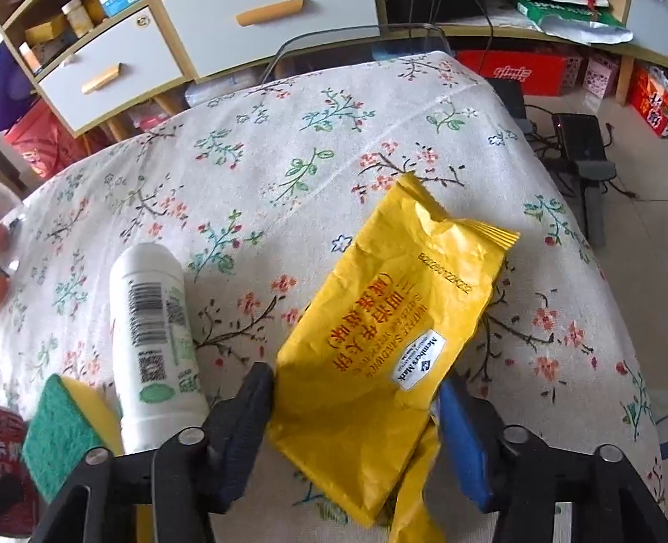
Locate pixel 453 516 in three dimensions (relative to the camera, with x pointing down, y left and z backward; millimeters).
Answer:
(86, -41, -93)

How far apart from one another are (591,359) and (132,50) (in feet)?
2.643

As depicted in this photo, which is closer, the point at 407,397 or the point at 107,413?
the point at 407,397

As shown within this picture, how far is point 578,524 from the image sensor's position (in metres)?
0.047

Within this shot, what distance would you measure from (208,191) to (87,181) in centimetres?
15.8

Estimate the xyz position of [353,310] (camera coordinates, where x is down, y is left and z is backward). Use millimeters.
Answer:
(14, -7, -120)

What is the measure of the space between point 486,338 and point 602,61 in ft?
3.133

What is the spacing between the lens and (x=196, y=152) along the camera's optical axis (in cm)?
22.0

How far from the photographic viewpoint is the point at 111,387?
14.7 centimetres

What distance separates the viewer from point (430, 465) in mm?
94

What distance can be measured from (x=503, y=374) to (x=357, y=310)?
61 millimetres

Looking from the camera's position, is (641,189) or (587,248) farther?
(641,189)

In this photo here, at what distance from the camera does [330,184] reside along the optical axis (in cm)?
17.6

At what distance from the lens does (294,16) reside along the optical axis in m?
0.477

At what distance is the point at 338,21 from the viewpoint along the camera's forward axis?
19.26 inches

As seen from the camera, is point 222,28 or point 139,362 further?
point 222,28

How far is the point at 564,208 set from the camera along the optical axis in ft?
0.476

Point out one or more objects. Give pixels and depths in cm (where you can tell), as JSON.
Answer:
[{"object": "sponge", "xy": [69, 426]}, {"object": "yellow wrapper", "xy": [385, 337], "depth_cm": 11.7}, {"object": "white bottle", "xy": [152, 337], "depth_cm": 11.8}]
